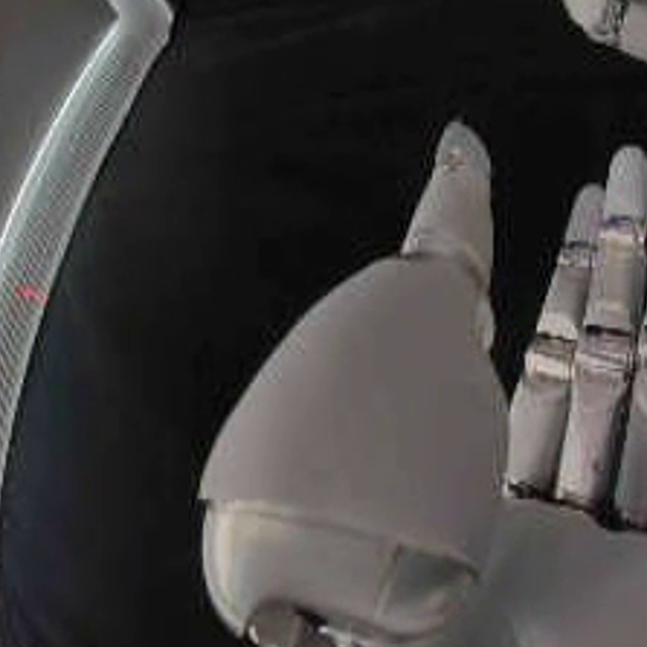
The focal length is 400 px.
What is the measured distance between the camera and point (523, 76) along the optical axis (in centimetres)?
77.6

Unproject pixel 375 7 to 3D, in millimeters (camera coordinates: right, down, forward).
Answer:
(112, -784, 1088)

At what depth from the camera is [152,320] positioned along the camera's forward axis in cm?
104.6

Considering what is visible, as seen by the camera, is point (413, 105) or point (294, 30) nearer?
point (413, 105)

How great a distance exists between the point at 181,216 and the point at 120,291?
0.25 metres

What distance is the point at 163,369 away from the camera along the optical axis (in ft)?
3.21

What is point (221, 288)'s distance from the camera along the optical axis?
974 mm

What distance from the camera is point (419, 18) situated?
3.245 ft

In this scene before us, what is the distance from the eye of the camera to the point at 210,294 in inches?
38.74

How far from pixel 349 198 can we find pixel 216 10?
1156 millimetres

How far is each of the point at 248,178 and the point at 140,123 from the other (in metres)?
0.69

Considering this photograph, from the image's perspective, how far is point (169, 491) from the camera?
0.84 meters

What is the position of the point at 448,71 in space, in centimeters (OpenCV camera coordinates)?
(28.7, -50.9, 87.9)

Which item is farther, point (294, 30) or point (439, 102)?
point (294, 30)

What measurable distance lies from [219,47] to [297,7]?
322 millimetres

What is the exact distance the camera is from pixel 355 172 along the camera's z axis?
901 millimetres

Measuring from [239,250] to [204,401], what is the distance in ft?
0.97

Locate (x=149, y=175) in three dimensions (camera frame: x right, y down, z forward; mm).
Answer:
(-592, -359, 1262)

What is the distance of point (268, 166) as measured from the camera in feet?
3.39

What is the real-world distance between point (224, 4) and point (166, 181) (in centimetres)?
74.9
